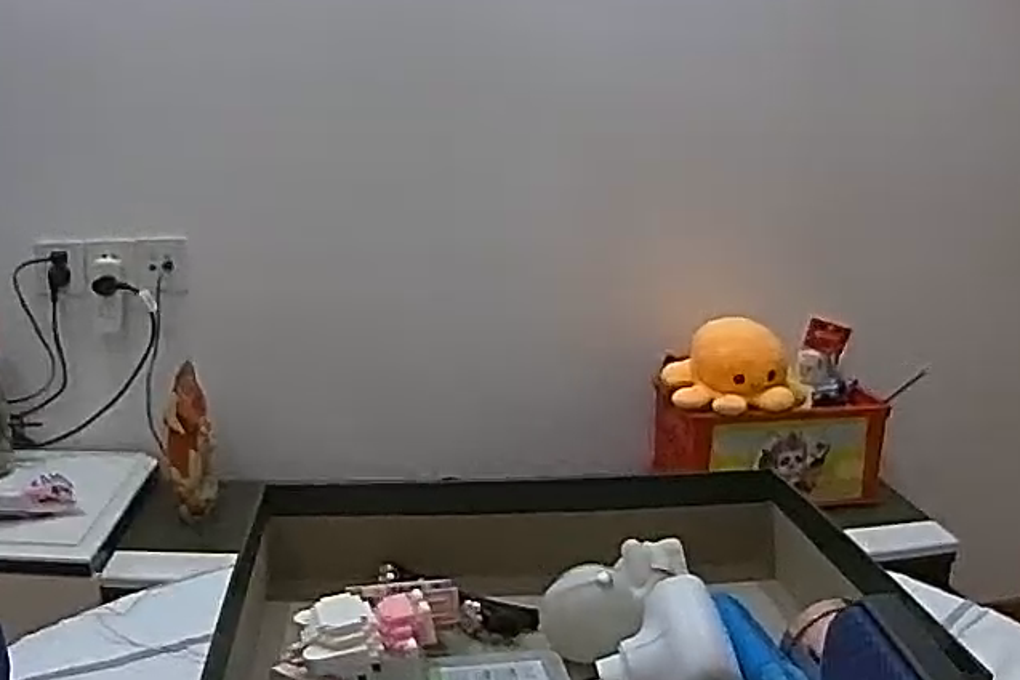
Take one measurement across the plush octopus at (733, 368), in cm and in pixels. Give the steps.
Real span ≈ 14.1 cm
Opposite edges: (729, 317), (738, 415)
Span in the image = √((738 − 729)² + (415 − 317)²) = 98 px
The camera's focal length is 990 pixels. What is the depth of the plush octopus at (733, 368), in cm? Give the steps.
Depth = focal length × real span / span in the image = 990 × 14.1 / 98 = 142.4 cm
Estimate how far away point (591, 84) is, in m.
1.46
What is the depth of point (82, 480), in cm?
140.8
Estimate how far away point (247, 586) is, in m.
0.43
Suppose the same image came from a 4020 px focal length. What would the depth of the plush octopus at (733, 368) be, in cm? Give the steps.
Depth = focal length × real span / span in the image = 4020 × 14.1 / 98 = 578.4 cm
